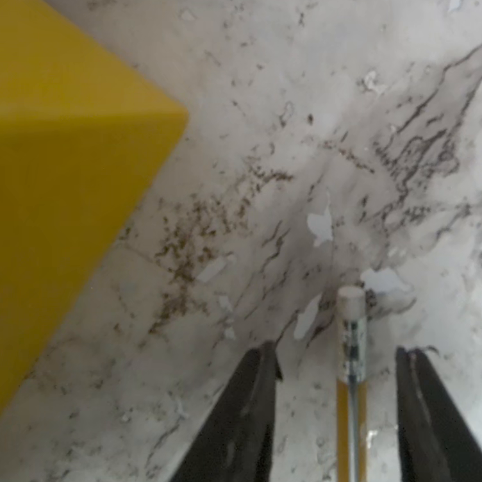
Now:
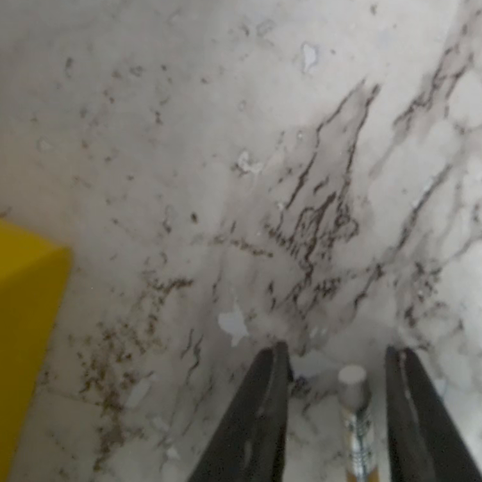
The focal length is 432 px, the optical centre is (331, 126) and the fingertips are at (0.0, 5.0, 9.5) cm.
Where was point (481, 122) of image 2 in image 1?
out of view
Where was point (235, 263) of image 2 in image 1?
[337, 170]
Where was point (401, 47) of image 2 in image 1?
out of view
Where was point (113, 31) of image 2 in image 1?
out of view
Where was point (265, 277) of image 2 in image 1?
[362, 190]
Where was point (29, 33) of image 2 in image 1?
out of view
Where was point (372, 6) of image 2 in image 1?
out of view
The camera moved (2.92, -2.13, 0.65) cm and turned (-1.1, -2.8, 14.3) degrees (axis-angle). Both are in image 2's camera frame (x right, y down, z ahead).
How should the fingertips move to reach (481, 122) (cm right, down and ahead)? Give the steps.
In image 1: out of view, so can't triangulate
Estimated depth ≈ 8.7 cm
Right of the camera = (x - centre x) × depth / focal length = (481 - 331) × 8.7 / 432 = 3.0 cm
Down from the camera = (y - centre y) × depth / focal length = (122 - 126) × 8.7 / 432 = -0.1 cm
From the fingertips = (right, down, depth) - fingertips = (3.0, -0.1, 8.7) - (0.0, 5.0, 9.5) = (3.0, -5.1, -0.8) cm
Between the fingers? no
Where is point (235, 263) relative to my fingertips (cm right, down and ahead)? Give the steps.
In image 1: (337, 170)
Lens distortion: small
With the camera's turn undone = (337, 170) rotated by (1.1, 2.8, -14.3) degrees = (368, 156)
Shift in x = 368 - 235 = 133 px
Pixels from centre = 368 - 331 = 37 px
Depth = (focal length × move right - pixels from centre × move ahead) / shift = (432 × 2.92 - 37 × 0.65) / 133 = (1261.44 - 24.05) / 133 = 1237.39 / 133 = 9.3 cm
Right of the camera ≈ -2.1 cm
Down from the camera ≈ 2.8 cm
From the fingertips = (right, down, depth) - fingertips = (-2.1, 2.8, 9.3) - (0.0, 5.0, 9.5) = (-2.1, -2.2, -0.2) cm
Between the fingers? no
